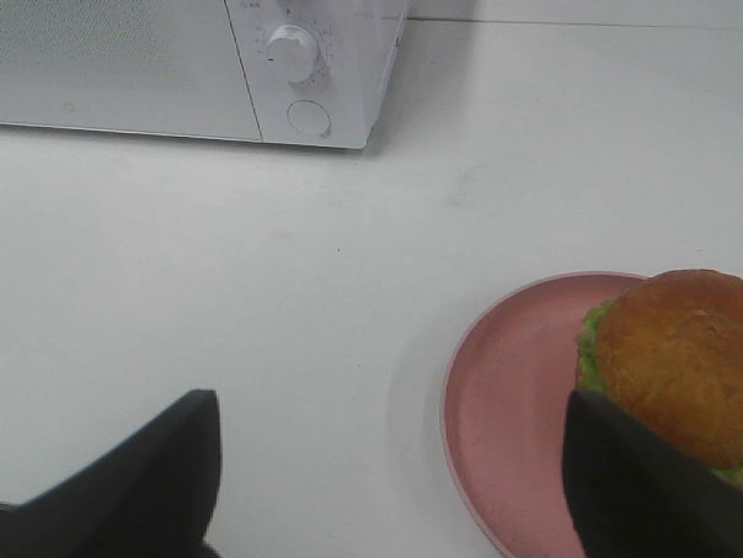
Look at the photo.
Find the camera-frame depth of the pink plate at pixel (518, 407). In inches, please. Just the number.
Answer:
14.7
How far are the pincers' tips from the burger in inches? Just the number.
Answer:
7.5
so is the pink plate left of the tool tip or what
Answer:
No.
